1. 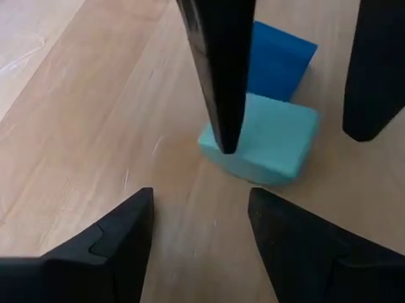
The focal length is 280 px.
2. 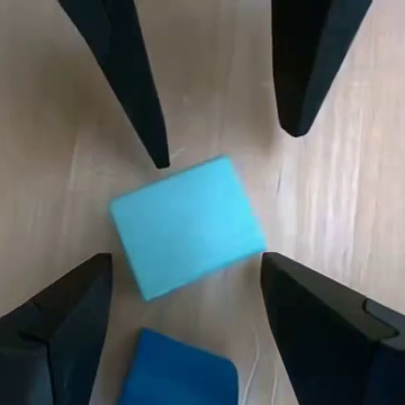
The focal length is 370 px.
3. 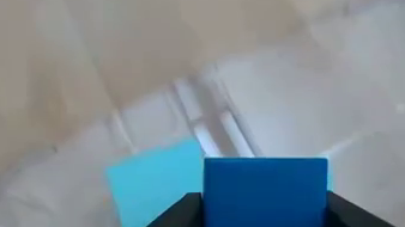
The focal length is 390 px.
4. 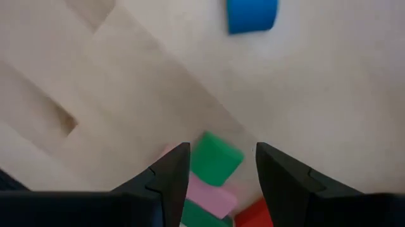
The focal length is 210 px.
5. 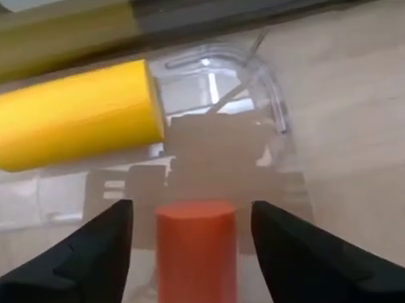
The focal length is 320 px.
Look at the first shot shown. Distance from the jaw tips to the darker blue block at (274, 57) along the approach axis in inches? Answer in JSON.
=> {"value_in": 1}
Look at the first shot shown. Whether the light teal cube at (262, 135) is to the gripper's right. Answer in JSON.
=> {"value": true}
